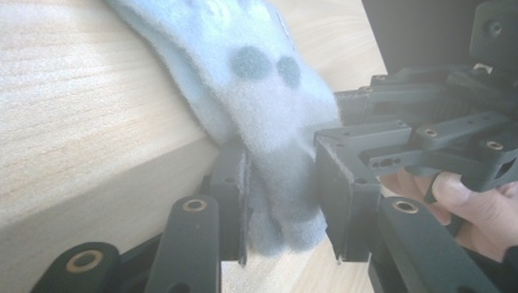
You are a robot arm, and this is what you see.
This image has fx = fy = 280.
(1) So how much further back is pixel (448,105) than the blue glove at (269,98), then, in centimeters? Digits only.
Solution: 5.9
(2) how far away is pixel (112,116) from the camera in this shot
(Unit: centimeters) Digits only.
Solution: 8.0
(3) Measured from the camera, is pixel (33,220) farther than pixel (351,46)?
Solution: no
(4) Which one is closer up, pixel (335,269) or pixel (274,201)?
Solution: pixel (274,201)
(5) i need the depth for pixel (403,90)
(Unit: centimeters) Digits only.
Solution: 15.4
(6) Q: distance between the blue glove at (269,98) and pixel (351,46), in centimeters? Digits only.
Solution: 20.9
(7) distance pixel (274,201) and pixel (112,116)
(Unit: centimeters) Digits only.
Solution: 5.5
